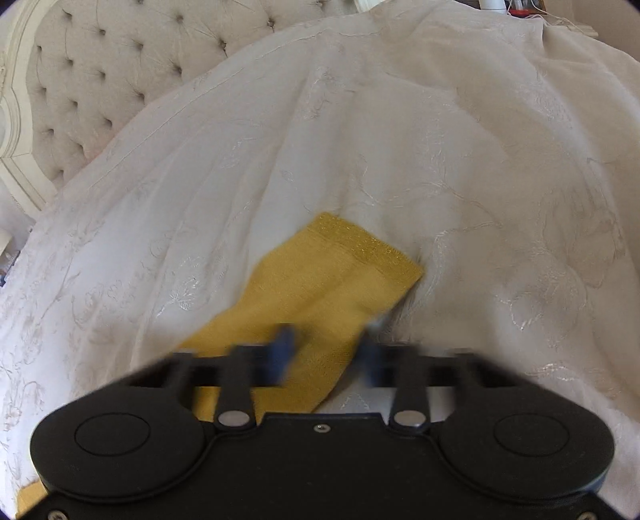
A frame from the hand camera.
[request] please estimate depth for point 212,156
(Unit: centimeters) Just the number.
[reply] 30.6
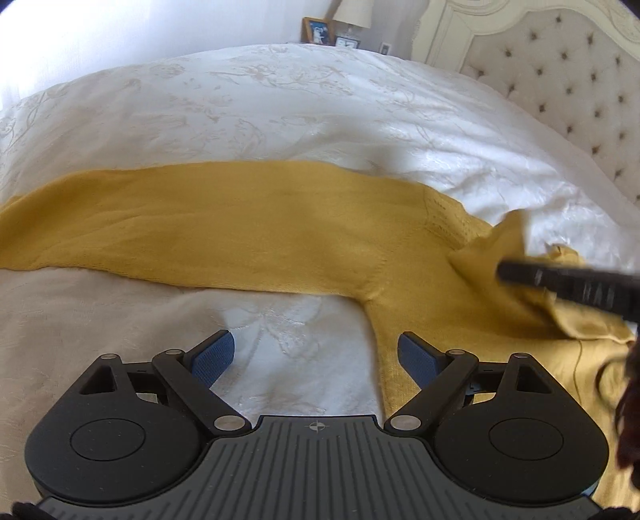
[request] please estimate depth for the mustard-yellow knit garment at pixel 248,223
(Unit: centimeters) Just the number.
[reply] 20.3
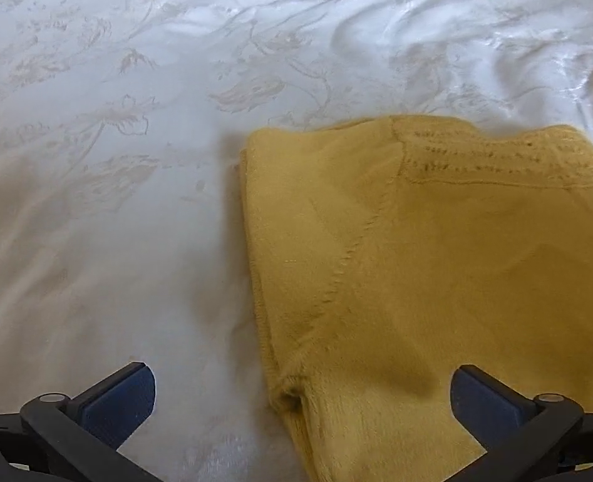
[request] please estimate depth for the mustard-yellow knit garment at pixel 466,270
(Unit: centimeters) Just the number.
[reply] 18.8
